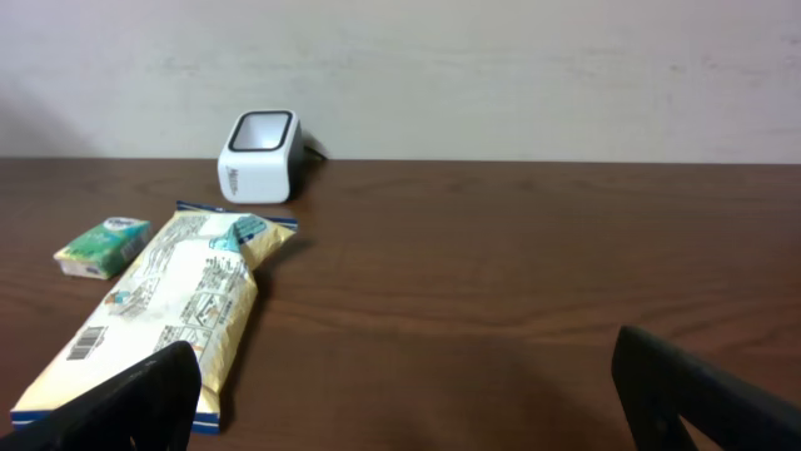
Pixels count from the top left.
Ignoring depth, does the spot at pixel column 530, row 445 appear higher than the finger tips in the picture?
no
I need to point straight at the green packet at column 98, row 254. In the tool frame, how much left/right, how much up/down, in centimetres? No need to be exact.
left: 28 and down: 11
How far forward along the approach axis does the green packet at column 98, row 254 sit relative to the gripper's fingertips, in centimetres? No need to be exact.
26
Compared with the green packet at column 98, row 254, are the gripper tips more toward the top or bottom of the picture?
bottom
